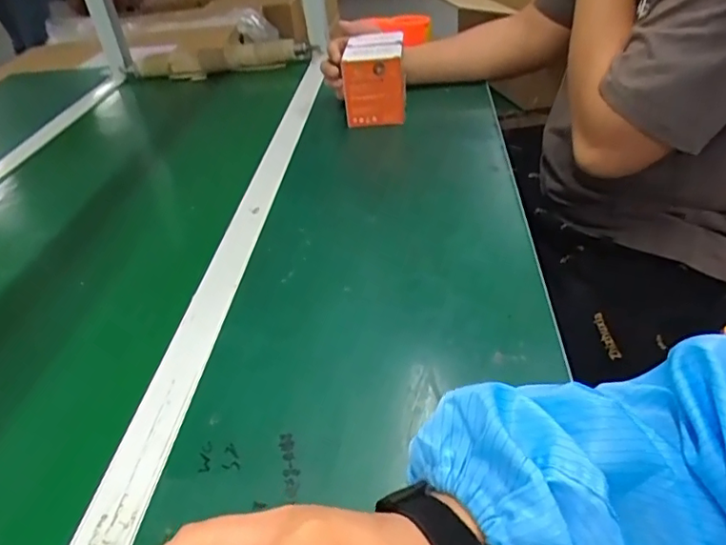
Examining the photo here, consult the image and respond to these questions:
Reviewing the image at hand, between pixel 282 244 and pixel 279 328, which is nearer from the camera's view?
pixel 279 328

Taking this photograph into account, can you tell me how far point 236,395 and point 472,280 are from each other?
24.6cm

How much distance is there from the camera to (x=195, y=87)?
46.17 inches

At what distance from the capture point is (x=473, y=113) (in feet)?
2.728

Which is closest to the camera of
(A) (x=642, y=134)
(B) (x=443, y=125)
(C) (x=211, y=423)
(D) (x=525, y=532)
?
(D) (x=525, y=532)

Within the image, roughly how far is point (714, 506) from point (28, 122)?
1607 millimetres

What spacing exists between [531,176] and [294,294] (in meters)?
0.591

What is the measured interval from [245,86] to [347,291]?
2.511ft

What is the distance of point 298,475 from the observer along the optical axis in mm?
385

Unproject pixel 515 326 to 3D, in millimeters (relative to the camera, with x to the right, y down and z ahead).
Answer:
(132, 46, 482)

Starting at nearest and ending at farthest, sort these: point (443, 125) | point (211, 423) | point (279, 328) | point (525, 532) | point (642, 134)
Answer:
point (525, 532) < point (211, 423) < point (279, 328) < point (642, 134) < point (443, 125)

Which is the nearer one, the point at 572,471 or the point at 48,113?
the point at 572,471

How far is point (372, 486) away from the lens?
0.373 metres

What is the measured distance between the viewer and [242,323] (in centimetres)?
52.3

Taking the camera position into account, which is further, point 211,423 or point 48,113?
point 48,113

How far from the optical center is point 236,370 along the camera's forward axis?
47.4cm

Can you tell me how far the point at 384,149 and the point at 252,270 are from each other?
0.338 meters

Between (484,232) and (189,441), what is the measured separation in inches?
14.46

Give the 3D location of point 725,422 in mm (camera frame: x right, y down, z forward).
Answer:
(176, 73, 272)

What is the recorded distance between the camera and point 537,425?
0.922 ft

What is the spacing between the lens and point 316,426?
0.419 meters

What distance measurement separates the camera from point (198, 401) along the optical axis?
44.5cm

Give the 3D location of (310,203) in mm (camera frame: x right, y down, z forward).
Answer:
(-63, -82, 667)
